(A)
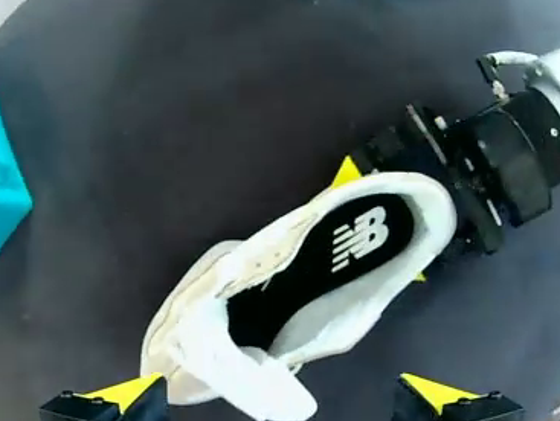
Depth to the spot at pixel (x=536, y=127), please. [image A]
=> 0.142 m.
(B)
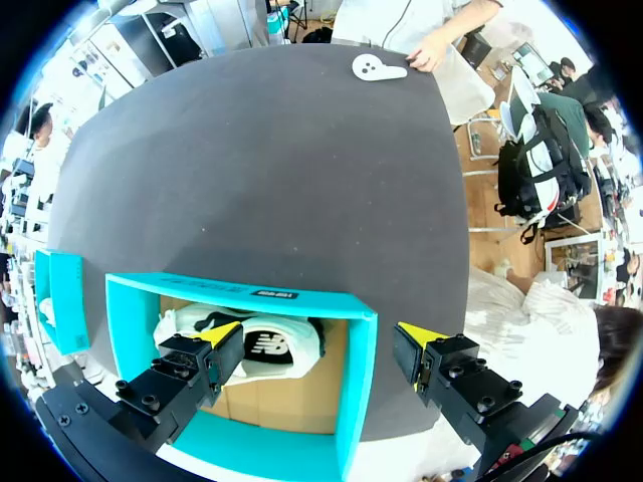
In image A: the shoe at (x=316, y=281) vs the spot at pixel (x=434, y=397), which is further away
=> The shoe at (x=316, y=281).
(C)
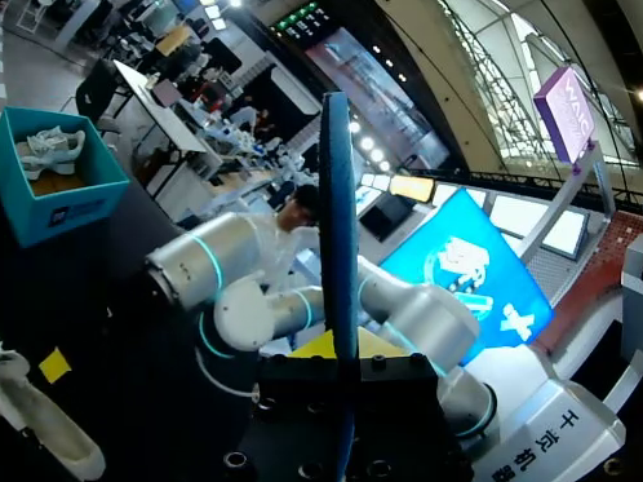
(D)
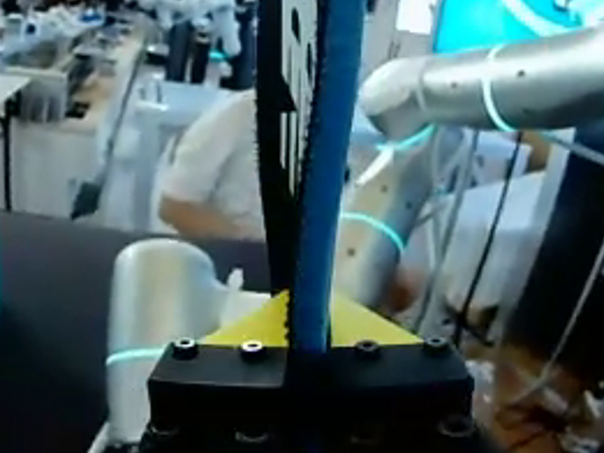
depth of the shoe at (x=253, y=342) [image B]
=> 0.274 m.
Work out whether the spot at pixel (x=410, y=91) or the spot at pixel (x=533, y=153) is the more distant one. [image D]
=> The spot at pixel (x=533, y=153).
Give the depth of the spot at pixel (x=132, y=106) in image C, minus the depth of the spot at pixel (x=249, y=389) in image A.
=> 2.675 m.
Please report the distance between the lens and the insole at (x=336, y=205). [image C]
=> 0.074 m.
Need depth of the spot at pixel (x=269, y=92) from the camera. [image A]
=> 0.297 m.
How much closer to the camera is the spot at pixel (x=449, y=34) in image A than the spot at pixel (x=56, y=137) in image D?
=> 1.942 m.
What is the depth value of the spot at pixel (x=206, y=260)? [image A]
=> 0.279 m.
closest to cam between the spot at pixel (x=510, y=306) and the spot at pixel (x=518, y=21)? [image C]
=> The spot at pixel (x=510, y=306).
